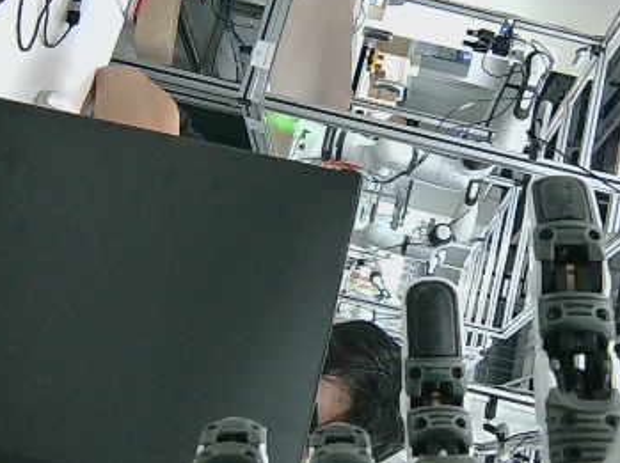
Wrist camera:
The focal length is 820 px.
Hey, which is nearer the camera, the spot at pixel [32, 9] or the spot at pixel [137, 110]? the spot at pixel [32, 9]
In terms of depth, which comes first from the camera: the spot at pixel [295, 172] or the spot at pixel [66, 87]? the spot at pixel [295, 172]
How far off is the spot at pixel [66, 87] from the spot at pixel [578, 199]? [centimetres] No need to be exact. 94 centimetres
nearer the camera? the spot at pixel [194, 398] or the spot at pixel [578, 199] the spot at pixel [578, 199]
